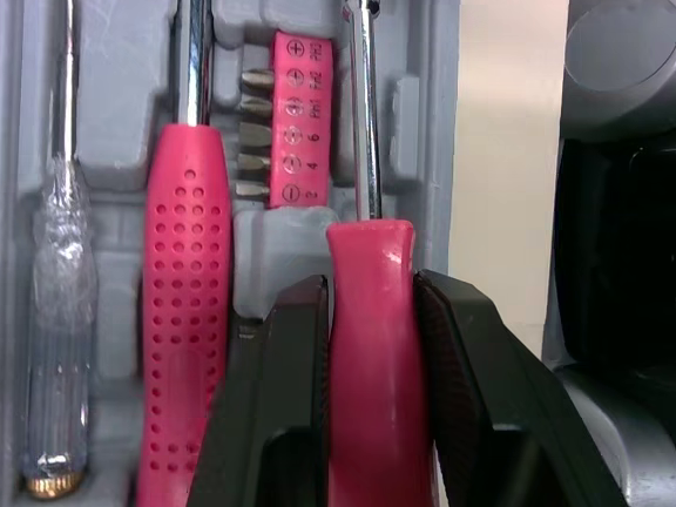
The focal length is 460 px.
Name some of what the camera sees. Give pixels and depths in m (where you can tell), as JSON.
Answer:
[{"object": "clear screwdriver", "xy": [56, 309]}, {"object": "pink-handled screwdriver", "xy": [366, 353], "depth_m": 0.084}, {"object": "pink bit holder", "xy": [297, 119], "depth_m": 0.122}]

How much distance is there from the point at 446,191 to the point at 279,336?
7.8 cm

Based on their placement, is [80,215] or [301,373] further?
[80,215]

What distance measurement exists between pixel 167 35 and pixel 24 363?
8.6 centimetres

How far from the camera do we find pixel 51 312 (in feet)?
0.347

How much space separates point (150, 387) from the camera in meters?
0.115

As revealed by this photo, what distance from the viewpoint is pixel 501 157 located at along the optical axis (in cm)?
15.8

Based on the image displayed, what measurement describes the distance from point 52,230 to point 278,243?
52 mm

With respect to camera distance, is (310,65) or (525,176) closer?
(310,65)

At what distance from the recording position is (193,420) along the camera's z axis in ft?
0.380

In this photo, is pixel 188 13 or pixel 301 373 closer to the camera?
pixel 301 373

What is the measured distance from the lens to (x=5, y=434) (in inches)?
4.21

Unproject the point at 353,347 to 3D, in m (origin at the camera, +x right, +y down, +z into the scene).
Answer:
(0.003, 0.017, 0.085)

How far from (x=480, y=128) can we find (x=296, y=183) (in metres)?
0.070

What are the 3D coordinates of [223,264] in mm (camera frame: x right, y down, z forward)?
(-29, 3, 118)

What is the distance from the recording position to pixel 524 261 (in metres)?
0.163

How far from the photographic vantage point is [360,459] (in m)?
0.079

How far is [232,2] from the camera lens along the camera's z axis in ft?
0.375
